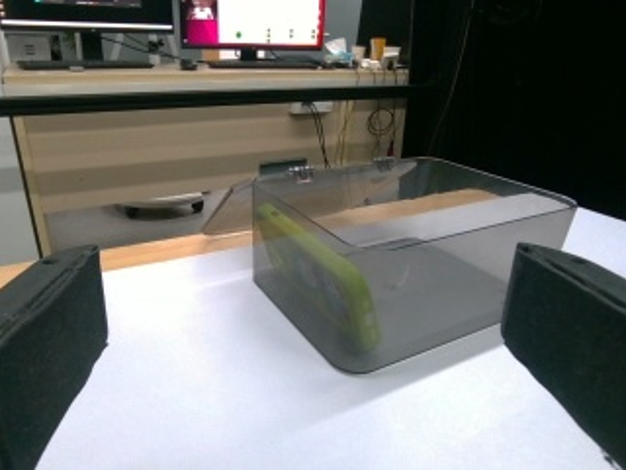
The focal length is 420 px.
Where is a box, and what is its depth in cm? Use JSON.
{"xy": [417, 265], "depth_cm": 27.2}
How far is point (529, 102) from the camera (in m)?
1.435
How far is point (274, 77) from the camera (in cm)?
147.6
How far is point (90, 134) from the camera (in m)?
1.328
